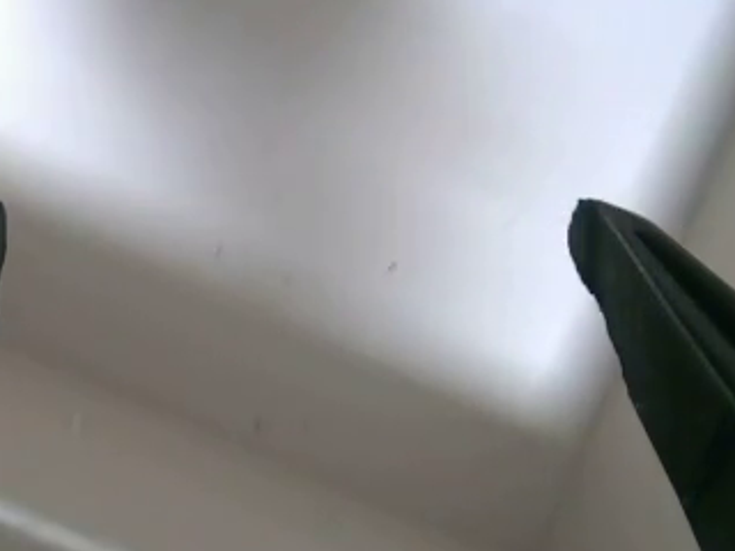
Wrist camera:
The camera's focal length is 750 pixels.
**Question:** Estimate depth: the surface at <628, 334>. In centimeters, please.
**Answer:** Roughly 11.5 centimeters.

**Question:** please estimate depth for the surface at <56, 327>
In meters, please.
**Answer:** Roughly 0.289 meters.

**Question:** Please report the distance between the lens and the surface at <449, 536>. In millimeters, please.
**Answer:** Roughly 328 millimeters.

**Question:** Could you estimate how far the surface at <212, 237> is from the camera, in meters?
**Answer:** Roughly 0.302 meters.

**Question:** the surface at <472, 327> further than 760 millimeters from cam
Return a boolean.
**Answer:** False

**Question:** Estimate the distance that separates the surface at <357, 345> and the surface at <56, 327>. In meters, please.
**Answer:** Roughly 0.125 meters.

